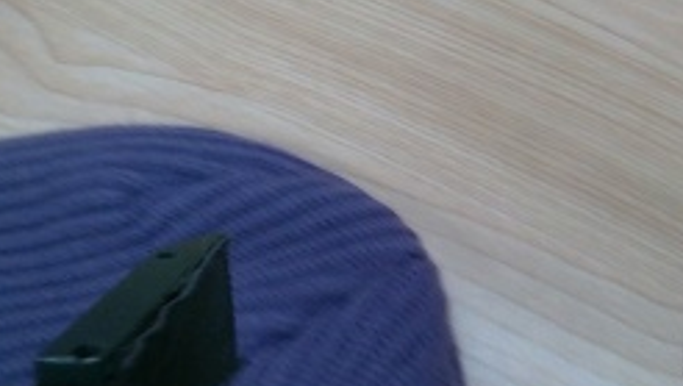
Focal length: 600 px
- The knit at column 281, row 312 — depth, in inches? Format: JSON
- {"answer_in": 5.6}
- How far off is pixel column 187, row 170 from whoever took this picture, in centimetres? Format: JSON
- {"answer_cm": 16.4}
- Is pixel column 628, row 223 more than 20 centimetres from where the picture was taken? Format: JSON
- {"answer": false}
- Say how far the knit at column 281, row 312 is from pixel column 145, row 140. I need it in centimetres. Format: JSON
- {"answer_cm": 6.5}
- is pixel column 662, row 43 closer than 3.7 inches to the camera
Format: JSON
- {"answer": false}
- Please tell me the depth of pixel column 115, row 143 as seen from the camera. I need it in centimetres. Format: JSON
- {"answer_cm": 17.2}
